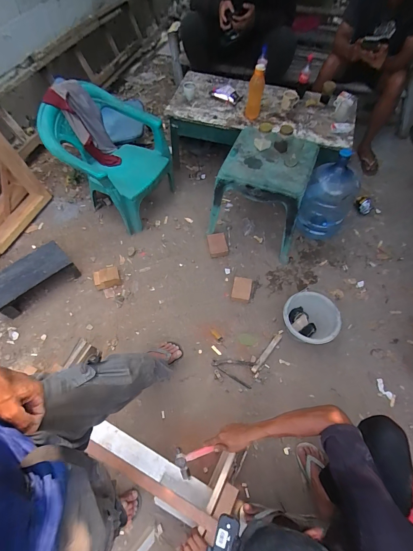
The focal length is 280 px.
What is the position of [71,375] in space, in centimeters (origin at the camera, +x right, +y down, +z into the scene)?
(-29.7, 22.1, 59.3)

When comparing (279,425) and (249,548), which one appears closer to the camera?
(249,548)

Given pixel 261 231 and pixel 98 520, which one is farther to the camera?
pixel 261 231

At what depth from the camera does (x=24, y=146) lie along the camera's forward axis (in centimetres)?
176.4

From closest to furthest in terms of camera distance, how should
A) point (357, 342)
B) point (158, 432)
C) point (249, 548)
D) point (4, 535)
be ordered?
1. point (4, 535)
2. point (249, 548)
3. point (158, 432)
4. point (357, 342)

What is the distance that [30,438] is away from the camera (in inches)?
16.95

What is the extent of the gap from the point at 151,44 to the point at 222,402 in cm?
259.7

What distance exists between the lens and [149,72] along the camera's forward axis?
216.9 centimetres

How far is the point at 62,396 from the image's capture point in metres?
0.53

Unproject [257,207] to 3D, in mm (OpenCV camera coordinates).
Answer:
(299, -391, 1702)

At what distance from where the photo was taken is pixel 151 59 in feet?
7.22

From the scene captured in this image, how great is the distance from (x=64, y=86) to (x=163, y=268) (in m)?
0.95

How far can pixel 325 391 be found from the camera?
122.9 centimetres

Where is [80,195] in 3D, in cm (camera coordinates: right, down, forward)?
(-76.6, -47.9, 173.1)

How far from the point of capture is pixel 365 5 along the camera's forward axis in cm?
135.4

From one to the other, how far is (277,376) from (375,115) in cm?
146.0

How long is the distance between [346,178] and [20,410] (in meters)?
1.46

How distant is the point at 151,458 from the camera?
99.3 centimetres

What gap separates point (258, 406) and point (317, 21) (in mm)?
2046

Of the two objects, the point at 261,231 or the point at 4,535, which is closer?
the point at 4,535

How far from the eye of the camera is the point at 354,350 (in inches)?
51.11

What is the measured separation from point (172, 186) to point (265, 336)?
1.04m

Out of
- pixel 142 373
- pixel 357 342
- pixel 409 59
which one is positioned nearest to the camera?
pixel 142 373
